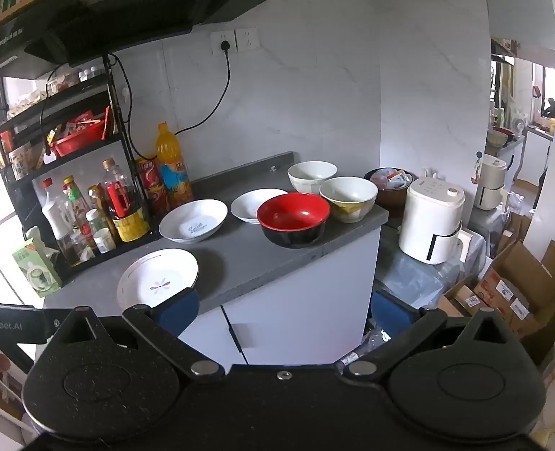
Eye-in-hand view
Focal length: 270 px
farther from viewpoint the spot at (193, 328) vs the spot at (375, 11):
spot at (375, 11)
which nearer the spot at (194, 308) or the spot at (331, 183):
spot at (194, 308)
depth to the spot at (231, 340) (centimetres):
61
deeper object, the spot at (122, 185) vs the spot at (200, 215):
spot at (200, 215)
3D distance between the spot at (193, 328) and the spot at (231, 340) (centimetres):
12
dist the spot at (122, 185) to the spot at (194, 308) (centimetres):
65
